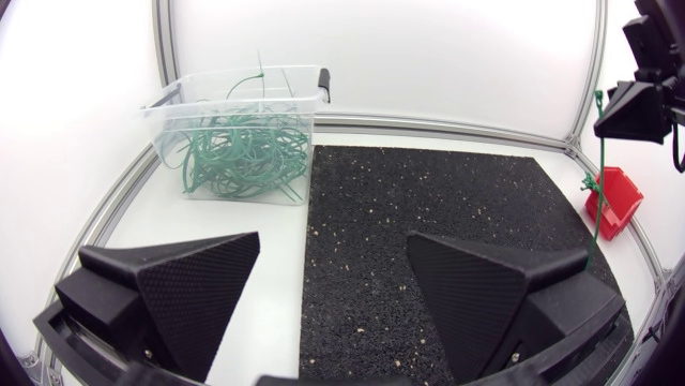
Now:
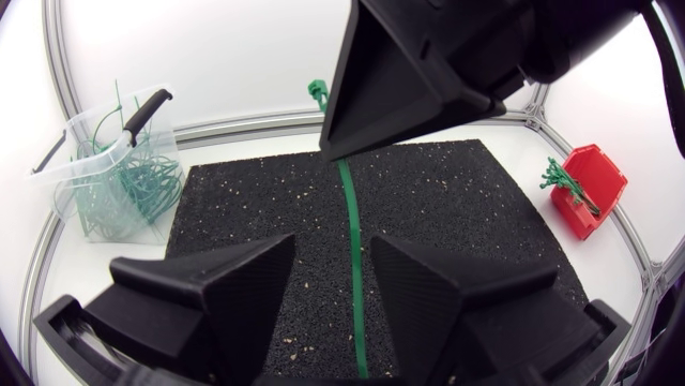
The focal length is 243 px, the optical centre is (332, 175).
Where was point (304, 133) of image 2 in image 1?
[408, 135]
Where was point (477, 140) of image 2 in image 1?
[532, 158]
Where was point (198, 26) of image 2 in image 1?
[331, 26]
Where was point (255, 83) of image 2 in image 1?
[371, 86]
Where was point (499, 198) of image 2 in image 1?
[551, 199]
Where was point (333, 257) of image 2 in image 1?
[456, 220]
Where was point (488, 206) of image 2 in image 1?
[545, 202]
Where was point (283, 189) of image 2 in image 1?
[407, 171]
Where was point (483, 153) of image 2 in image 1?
[537, 168]
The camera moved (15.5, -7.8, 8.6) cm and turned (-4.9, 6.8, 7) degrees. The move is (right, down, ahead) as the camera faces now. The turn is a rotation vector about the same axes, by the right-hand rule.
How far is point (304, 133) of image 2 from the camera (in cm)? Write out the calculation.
Same point in image 1: (408, 135)
Lens distortion: small
With the camera's turn undone = (408, 135) rotated by (4.9, -6.8, -7) degrees = (372, 108)
Parallax in x = 372 - 304 = 68 px
Pixels from centre = 372 - 332 = 40 px
Depth = (focal length * move right - pixels from centre * move ahead) / parallax = (243 * 15.5 - 40 * 8.6) / 68 = (3766.5 - 344) / 68 = 3422.5 / 68 = 50.3 cm
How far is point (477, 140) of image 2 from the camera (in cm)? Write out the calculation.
Same point in image 1: (532, 158)
Lens distortion: too large to triangulate
Depth ~ 47.4 cm
